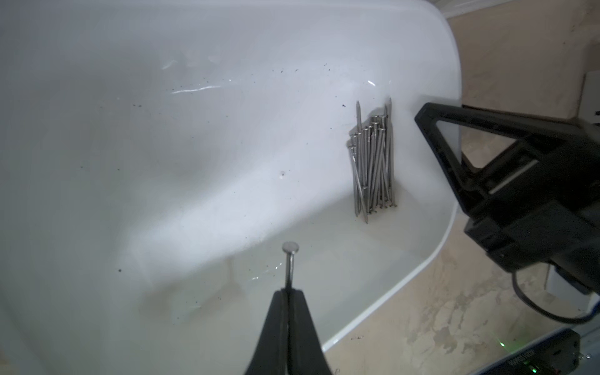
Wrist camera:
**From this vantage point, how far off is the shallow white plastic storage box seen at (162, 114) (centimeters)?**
Approximately 16.5 cm.

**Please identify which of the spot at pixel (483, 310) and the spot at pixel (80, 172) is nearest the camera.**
The spot at pixel (80, 172).

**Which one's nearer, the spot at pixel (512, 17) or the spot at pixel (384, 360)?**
The spot at pixel (512, 17).

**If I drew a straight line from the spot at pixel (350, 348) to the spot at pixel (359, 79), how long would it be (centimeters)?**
Approximately 28.4 cm.

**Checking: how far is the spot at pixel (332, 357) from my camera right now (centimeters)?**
Approximately 25.1 cm.

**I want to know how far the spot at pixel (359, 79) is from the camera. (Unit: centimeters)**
Approximately 19.0 cm.

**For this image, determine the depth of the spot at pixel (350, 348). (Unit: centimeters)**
Approximately 25.4 cm.

